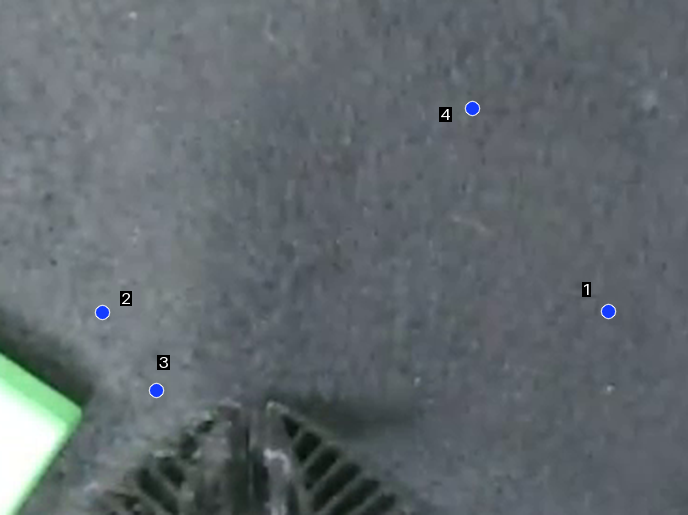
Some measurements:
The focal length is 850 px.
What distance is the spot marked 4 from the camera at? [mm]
The depth of the spot marked 4 is 117 mm.
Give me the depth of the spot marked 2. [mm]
Along the camera's viewing axis, the spot marked 2 is 122 mm out.
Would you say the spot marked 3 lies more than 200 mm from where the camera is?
no
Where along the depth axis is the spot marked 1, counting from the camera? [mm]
In this image, the depth of the spot marked 1 is roughly 120 mm.
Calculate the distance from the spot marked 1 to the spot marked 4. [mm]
Straight-line distance, the spot marked 1 to the spot marked 4: 34 mm.
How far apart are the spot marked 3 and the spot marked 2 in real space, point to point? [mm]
In the real scene, the spot marked 3 and the spot marked 2 are separated by 14 mm, point to point.
